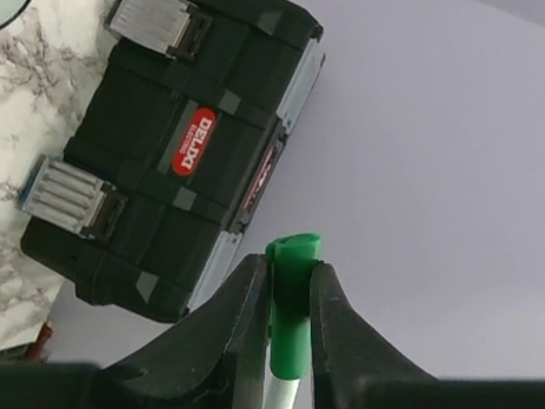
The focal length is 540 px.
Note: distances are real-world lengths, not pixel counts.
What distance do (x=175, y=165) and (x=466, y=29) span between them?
1.620 feet

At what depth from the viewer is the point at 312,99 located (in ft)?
2.690

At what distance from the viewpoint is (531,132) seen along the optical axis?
77.1 centimetres

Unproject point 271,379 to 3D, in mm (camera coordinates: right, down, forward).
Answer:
(0, 50, 155)

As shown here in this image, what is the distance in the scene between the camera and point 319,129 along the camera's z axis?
81.4cm

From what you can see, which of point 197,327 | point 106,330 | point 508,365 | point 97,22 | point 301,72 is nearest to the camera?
point 197,327

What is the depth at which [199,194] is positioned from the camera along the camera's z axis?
61.4 centimetres

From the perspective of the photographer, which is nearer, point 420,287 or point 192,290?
point 192,290

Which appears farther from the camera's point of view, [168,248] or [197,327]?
[168,248]

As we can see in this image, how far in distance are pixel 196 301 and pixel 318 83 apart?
37.9 cm

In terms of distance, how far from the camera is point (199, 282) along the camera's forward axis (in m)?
0.624

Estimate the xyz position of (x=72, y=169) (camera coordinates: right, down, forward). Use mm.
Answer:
(-217, -38, 605)

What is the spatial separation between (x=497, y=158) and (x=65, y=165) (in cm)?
57.9

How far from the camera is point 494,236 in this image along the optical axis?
76.2 centimetres

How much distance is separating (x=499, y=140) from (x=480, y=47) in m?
0.145

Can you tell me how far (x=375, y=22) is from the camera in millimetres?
820

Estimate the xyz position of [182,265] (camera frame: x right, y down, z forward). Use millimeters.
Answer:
(-100, 68, 616)

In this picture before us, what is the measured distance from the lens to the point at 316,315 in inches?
3.95

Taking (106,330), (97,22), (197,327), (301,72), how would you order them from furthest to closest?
1. (106,330)
2. (301,72)
3. (97,22)
4. (197,327)

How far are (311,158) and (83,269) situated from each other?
1.188 feet

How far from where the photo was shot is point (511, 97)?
2.561 ft

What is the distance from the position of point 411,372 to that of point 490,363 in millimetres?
755

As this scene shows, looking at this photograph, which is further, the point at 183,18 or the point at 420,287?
the point at 420,287
